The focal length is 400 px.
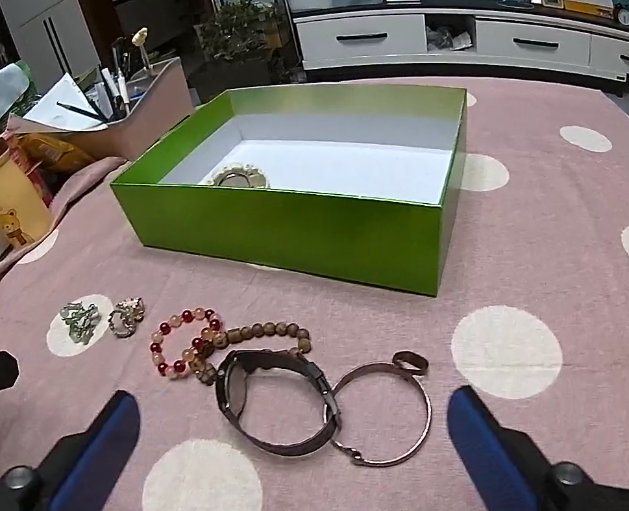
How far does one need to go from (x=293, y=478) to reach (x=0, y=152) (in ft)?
1.54

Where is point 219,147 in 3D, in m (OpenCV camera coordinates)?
(-0.110, -0.129, 0.451)

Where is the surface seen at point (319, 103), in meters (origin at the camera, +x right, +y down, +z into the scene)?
(0.007, -0.166, 0.415)

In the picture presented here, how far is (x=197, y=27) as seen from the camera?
3336 millimetres

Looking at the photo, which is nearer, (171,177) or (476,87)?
(171,177)

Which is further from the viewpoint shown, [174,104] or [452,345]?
[174,104]

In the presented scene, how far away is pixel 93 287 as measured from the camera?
13.02 inches

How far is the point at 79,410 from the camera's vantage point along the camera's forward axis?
0.23m

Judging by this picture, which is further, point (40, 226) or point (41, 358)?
point (40, 226)

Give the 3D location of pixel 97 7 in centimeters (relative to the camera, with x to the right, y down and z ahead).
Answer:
(-143.3, -171.6, 202.5)

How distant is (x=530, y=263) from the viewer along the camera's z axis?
0.882 feet

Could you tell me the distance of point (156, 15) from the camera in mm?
2886

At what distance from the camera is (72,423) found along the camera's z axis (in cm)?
22.6

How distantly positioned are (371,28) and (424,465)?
6.111 ft

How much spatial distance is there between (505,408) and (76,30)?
303.0 centimetres

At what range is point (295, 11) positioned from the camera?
1.64m

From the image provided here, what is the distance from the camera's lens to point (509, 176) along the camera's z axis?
1.155 ft

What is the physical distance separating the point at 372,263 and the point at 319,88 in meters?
0.23

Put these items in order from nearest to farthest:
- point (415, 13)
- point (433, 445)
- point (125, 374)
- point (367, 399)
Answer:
point (433, 445) → point (367, 399) → point (125, 374) → point (415, 13)

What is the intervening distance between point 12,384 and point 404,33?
1.91 meters

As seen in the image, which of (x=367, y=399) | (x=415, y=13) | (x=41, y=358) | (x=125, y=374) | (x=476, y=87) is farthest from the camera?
(x=415, y=13)

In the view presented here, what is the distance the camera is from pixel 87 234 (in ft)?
1.32

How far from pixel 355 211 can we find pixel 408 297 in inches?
2.89
